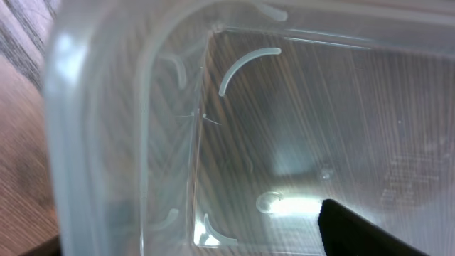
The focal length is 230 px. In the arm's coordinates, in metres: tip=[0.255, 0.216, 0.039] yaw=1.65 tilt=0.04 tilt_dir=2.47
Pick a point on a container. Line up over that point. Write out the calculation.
Container: at (240, 109)
Going straight down, the gripper lands at: (224, 147)
Gap right in the image ≈ 0.009 m
Gap up in the image ≈ 0.025 m
Image right, in the arm's axes = (cos(yaw), sin(yaw)) = (cos(1.65), sin(1.65)) = (-0.079, 0.997)
Image up, in the arm's axes = (-sin(yaw), cos(yaw)) = (-0.997, -0.079)
Move = gap right × image right + gap up × image up = 0.009 × (-0.079, 0.997) + 0.025 × (-0.997, -0.079) = (-0.026, 0.007) m
Goal = tip + move = (0.255, 0.216) + (-0.026, 0.007) = (0.229, 0.223) m
Length of the move = √((-0.026)² + 0.007²) = 0.027 m
Lined up before the move (within 0.02 m)? 0.027 ≥ 0.02, so no
